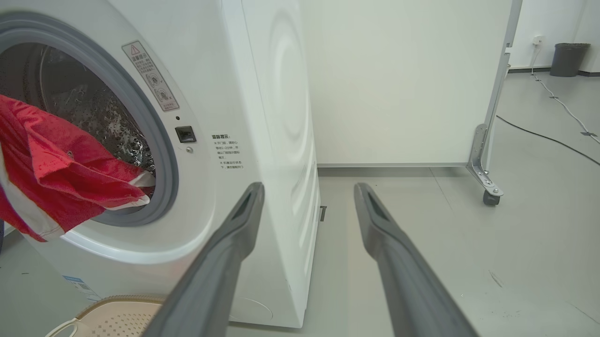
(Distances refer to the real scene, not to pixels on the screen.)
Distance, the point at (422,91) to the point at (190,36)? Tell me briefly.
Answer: Approximately 30.6 in.
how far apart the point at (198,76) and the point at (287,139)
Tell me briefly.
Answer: Best guess: 7.9 in.
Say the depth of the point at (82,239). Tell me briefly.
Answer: Close to 17.8 in.
